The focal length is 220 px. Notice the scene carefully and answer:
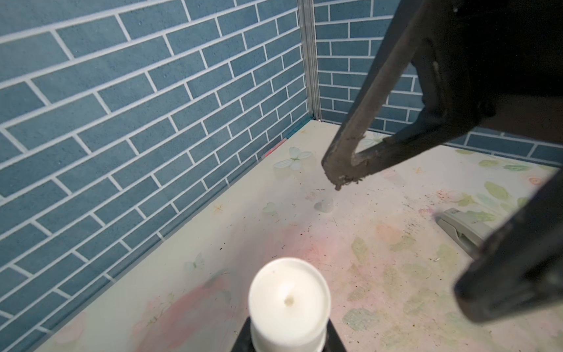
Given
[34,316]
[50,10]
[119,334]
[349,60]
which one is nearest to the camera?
[50,10]

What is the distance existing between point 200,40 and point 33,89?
0.935 feet

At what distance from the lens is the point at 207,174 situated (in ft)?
1.951

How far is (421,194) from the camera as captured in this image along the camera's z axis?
463mm

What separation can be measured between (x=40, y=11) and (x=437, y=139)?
0.502 meters

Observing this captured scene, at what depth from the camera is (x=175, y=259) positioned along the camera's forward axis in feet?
1.522

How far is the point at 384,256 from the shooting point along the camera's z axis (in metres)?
0.375

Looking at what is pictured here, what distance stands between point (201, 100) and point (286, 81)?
0.975 feet

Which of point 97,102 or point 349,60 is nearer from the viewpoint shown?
point 97,102

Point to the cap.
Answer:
(289, 295)

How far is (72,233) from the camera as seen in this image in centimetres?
41.1

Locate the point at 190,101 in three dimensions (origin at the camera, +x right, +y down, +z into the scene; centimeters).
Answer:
(-20.3, -15.2, 51.2)

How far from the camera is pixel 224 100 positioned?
1.882 ft

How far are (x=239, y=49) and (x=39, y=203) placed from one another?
1.589 feet

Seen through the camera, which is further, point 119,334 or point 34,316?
point 34,316

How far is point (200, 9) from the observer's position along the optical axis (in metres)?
0.482

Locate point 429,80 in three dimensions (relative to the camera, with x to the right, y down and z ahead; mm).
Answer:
(65, -39, 100)

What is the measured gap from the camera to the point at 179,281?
0.423 meters
